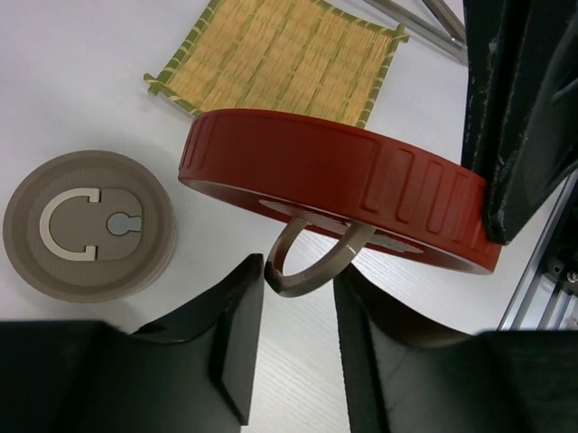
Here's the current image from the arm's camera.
the depth at the spot at pixel (x=339, y=398) (millimeters)? Digits only. -> 333
I need to know which is nearer the camera, the spot at pixel (x=258, y=252) or the spot at pixel (x=193, y=385). -> spot at pixel (x=193, y=385)
Give me the depth of the spot at pixel (x=557, y=242). Give it in millimeters. Digits only. -> 420
